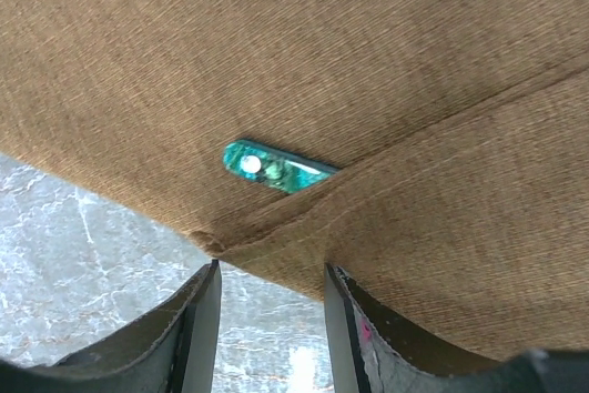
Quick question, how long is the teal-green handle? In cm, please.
3.6
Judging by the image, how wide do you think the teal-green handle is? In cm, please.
1.3
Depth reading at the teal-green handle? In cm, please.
15.0
